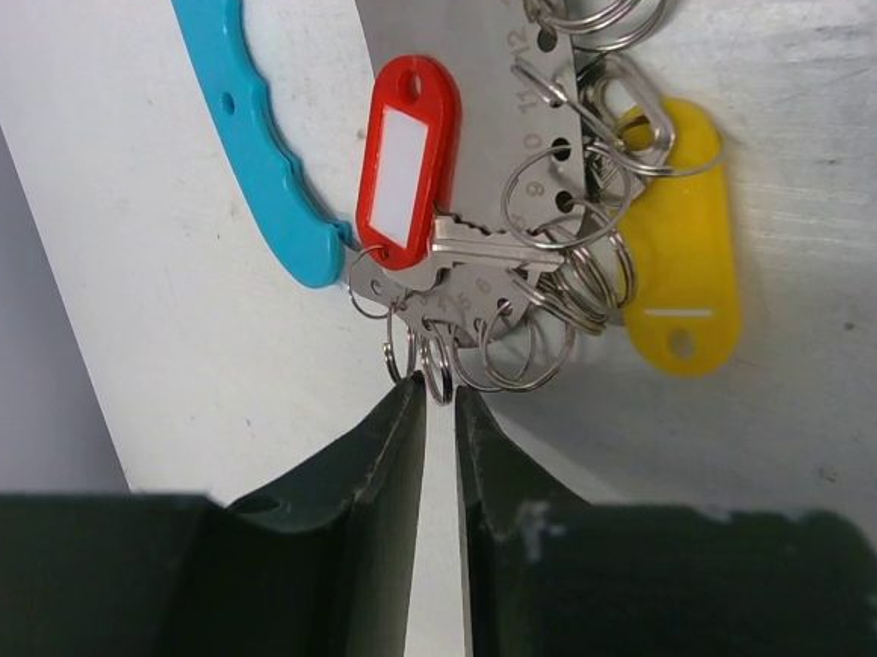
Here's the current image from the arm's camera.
How far must the end effector move forward until its tips are level with the small silver key? In inches, please.
0.3
I need to know whether the yellow tag @ (681,316) is less than 5in from the hand's fingertips.
Yes
Side offset from my fingertips to the small silver key? In inches, please. Positive means left.
-0.2
How far away along the pointing direction is the red tag @ (416,104) from the gripper fingertips? In inches, please.
1.0
